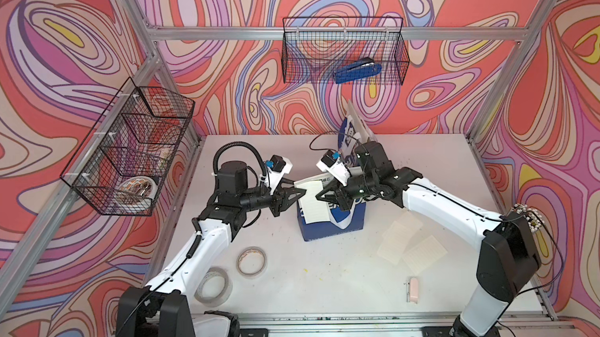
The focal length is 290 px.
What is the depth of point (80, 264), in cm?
67.6
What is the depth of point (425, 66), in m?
1.028
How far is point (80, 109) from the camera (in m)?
0.672
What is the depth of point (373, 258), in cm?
90.2
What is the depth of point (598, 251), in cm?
69.8
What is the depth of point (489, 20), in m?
0.903
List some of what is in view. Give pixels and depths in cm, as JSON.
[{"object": "pink white mini stapler", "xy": [413, 282], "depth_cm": 82.0}, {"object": "blue stapler in basket", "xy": [363, 68], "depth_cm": 90.8}, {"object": "clear tape roll", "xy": [215, 288], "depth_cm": 83.3}, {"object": "beige tape roll", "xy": [251, 261], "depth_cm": 89.0}]
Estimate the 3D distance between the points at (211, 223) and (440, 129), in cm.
103.3
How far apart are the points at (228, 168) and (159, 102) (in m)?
0.531
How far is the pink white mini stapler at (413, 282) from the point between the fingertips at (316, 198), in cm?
36.8
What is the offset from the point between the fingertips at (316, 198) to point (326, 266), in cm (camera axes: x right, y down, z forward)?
3.1, 21.9, 9.2
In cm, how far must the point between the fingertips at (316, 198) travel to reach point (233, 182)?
24.5
